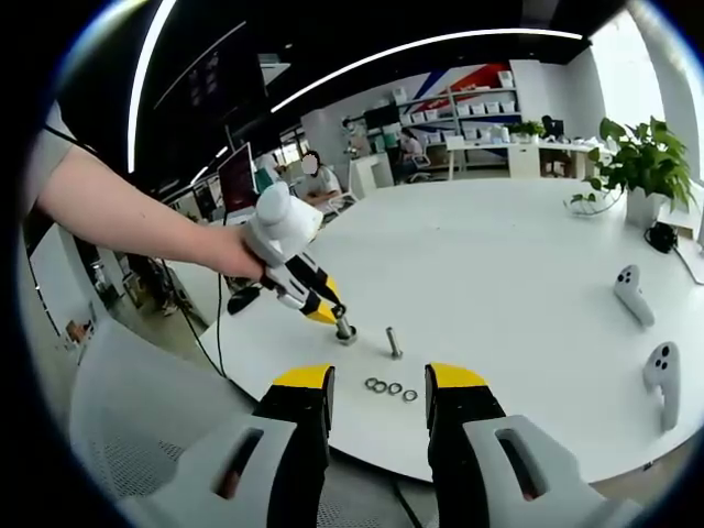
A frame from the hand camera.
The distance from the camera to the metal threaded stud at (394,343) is 0.31 metres.
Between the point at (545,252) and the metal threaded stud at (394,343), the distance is 0.40 metres.
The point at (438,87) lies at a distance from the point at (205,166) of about 5.93 metres.
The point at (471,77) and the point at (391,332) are 5.95 metres apart.
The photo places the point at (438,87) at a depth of 4.14 metres.
